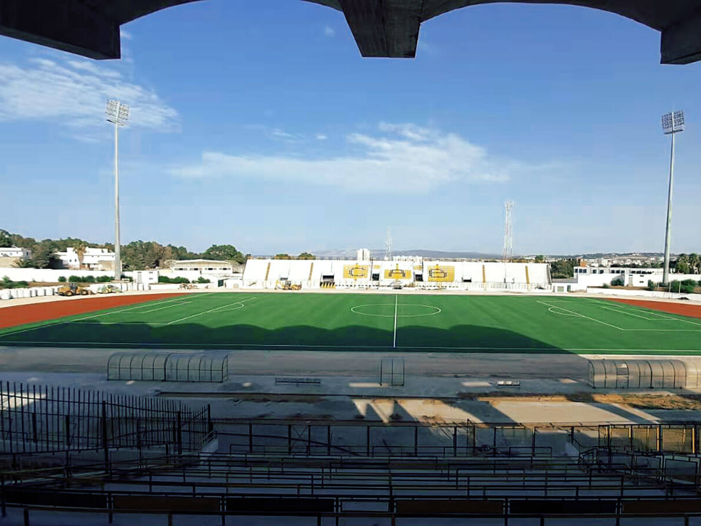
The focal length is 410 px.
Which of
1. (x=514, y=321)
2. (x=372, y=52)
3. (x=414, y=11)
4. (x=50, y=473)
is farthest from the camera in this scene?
(x=514, y=321)

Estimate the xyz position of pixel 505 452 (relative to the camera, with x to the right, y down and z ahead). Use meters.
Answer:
(5.08, 6.19, 12.93)

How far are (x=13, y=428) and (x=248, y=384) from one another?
862cm

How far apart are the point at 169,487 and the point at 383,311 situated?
119 ft

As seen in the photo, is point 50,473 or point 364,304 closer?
point 50,473

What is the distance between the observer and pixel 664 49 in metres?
5.49

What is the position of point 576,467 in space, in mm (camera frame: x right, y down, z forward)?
(6116, 5518, 10457)

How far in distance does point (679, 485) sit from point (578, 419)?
10.5 metres

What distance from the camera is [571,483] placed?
8.77 metres

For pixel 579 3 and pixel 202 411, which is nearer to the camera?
pixel 579 3

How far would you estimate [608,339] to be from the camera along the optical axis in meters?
29.6

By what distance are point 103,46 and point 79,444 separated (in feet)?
31.0

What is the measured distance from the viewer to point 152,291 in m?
68.6

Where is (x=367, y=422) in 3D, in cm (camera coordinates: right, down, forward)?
(75, 626, 1611)

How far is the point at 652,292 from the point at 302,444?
226 ft

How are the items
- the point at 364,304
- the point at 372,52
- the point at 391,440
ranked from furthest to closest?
the point at 364,304 → the point at 391,440 → the point at 372,52

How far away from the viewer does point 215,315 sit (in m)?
42.7

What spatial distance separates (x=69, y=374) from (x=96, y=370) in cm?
118

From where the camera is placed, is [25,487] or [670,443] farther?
[670,443]

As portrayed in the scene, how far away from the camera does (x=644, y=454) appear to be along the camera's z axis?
30.2 feet

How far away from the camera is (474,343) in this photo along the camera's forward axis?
28.9 metres

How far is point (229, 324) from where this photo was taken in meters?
37.3

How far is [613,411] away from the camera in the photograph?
54.4 feet
